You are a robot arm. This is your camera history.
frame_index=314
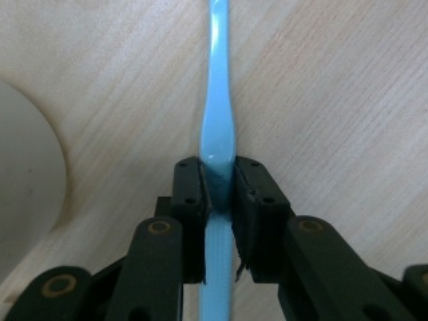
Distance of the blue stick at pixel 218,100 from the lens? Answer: 9.8cm.
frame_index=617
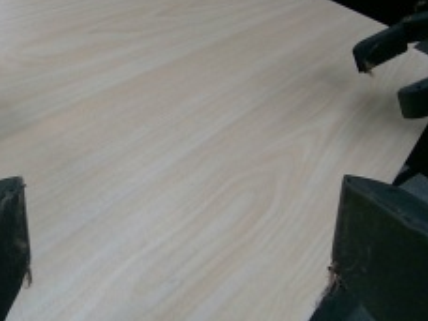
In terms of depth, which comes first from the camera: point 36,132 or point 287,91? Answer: Point 36,132.
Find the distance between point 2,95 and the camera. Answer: 24.9cm.
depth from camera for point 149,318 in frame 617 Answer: 17.4cm.
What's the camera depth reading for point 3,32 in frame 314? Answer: 9.0cm.
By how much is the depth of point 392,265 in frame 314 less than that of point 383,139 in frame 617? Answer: 22.7cm.
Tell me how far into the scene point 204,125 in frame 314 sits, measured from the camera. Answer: 9.3cm.
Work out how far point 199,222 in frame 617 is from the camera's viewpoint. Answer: 22.3cm.
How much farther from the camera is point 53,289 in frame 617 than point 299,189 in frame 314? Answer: 5.7cm.
